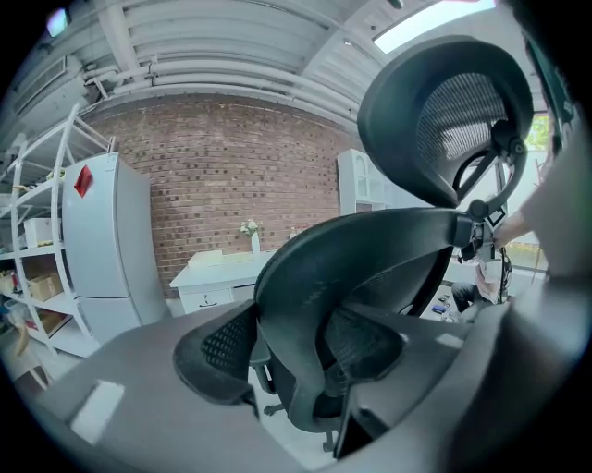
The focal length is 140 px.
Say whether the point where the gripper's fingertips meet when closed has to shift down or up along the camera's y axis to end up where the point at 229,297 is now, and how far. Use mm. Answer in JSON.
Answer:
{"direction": "down", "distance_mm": 353}

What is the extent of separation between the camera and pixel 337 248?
0.072 meters

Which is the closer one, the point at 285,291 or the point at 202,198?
the point at 285,291

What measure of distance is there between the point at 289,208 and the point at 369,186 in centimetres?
123.3

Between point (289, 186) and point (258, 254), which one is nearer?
point (258, 254)

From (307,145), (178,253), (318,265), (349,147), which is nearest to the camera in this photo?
(318,265)

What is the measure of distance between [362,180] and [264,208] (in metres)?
1.291

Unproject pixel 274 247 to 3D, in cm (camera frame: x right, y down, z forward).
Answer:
(-20.4, 14.7, 150.1)

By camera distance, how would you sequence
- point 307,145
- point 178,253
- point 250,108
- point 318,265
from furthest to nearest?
1. point 307,145
2. point 250,108
3. point 178,253
4. point 318,265

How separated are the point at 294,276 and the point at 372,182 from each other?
2235 millimetres

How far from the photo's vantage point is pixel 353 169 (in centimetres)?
152.2

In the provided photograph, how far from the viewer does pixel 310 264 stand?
0.244ft

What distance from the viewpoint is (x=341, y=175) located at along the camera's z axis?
1.715 metres

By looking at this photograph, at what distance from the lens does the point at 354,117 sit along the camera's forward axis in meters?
1.573

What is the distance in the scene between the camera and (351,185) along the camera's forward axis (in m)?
1.590

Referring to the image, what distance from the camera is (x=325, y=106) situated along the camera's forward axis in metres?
1.429

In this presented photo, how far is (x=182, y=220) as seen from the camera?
1.080m

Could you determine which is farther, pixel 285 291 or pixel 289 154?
pixel 289 154

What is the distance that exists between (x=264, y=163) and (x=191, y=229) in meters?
0.973

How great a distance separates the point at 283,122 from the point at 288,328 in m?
1.942

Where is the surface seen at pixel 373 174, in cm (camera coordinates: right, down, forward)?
(120.4, -89.6, 183.6)

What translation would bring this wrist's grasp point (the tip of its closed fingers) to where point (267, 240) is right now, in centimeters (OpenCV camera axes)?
(-27.6, 2.2, 135.4)

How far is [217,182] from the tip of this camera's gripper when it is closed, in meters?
1.411

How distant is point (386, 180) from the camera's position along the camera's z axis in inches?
76.93

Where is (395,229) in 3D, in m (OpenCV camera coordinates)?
(0.059, -0.002, 0.070)

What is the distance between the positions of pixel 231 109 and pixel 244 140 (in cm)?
43.5

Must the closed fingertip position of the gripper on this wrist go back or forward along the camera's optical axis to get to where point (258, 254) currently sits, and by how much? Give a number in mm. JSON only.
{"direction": "forward", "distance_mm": 1173}
